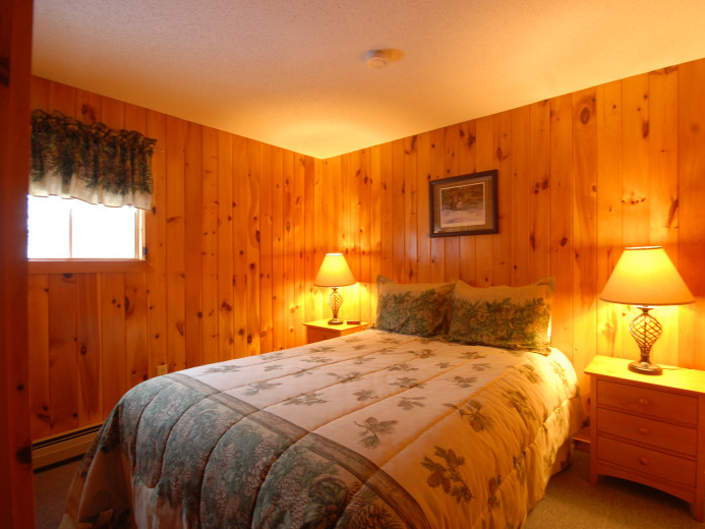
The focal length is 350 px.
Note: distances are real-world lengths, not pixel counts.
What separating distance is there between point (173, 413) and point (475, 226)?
7.57 ft

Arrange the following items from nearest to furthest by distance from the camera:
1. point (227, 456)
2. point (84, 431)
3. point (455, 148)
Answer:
point (227, 456)
point (84, 431)
point (455, 148)

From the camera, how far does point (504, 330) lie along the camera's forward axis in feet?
6.92

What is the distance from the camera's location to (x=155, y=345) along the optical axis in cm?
268

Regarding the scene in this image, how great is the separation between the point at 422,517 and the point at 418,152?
9.15 ft

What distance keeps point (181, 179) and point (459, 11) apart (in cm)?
227

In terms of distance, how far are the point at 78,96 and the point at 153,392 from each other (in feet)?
6.67

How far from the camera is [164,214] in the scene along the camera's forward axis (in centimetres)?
273

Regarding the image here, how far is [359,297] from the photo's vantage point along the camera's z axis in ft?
11.7

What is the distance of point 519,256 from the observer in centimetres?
250

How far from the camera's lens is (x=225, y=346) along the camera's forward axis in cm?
306

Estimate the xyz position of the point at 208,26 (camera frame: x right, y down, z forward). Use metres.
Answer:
(-0.70, -1.15, 1.74)

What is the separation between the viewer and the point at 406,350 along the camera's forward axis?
2134mm

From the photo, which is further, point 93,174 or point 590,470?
point 93,174

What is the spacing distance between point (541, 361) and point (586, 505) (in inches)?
27.3

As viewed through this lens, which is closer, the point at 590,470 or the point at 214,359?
the point at 590,470

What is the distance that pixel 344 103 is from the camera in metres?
2.50

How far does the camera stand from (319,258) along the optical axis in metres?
3.86

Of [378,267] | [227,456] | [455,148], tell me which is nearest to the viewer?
[227,456]

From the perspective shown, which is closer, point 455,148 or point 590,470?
point 590,470

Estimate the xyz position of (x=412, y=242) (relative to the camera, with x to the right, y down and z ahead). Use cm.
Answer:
(55, -20, 313)

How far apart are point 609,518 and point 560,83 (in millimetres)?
2424

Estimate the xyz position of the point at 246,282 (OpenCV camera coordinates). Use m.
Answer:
(-0.95, 0.16, 3.22)
